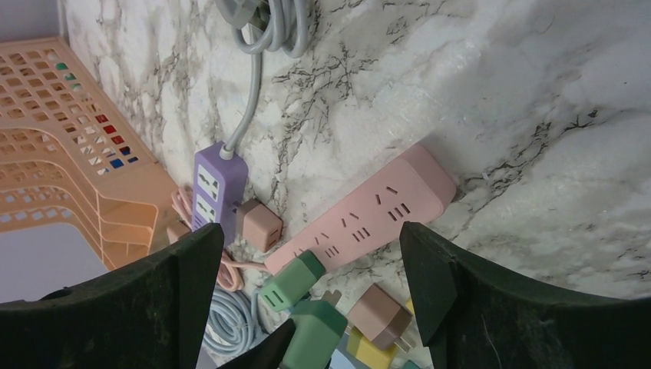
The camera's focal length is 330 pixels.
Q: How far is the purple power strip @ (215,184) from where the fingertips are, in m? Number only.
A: 0.226
